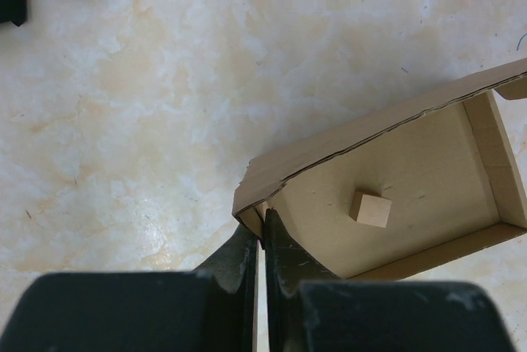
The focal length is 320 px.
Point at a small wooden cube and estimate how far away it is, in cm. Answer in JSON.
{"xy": [371, 207], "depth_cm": 26.3}
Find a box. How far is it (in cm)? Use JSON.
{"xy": [423, 152], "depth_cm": 27.3}
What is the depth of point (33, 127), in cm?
28.9
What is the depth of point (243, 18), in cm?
27.8
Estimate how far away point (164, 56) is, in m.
0.282
